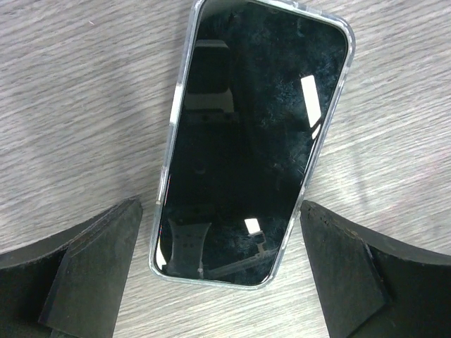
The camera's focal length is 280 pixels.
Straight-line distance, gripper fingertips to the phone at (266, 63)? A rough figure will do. approx 7 centimetres
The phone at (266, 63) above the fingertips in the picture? yes
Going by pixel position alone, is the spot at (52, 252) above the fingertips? no
